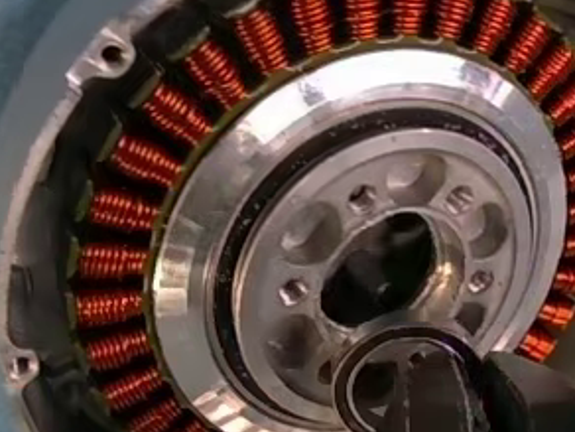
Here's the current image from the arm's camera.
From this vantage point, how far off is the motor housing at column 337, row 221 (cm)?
9.5 centimetres
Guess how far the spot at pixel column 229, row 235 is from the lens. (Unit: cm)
9.3 centimetres
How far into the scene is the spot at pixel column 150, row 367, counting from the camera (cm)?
9.9 centimetres
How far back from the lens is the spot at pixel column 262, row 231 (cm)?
9.1 centimetres
